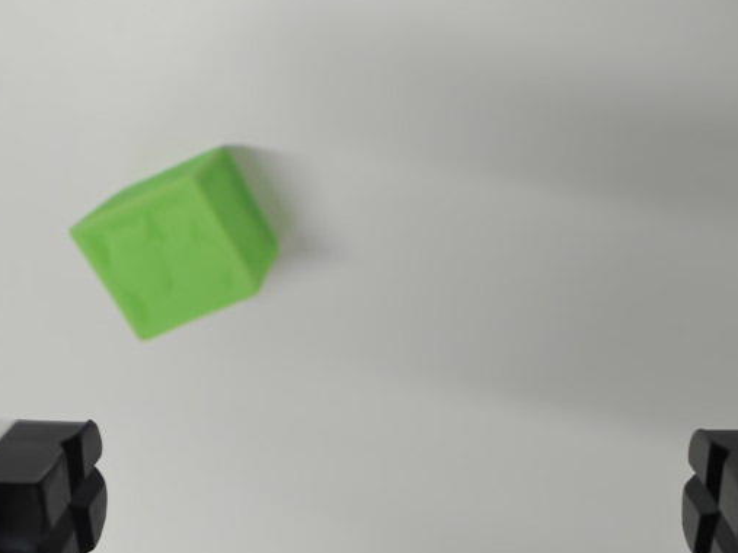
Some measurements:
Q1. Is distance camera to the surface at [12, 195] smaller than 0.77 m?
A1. Yes

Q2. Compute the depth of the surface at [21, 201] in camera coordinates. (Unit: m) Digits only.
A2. 0.340

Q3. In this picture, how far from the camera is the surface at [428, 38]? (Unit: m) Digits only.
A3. 0.305

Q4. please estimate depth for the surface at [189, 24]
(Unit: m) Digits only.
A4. 0.308

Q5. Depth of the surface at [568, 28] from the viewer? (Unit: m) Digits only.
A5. 0.300

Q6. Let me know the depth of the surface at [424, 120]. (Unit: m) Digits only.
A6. 0.317

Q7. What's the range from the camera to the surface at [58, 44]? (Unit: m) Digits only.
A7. 0.314

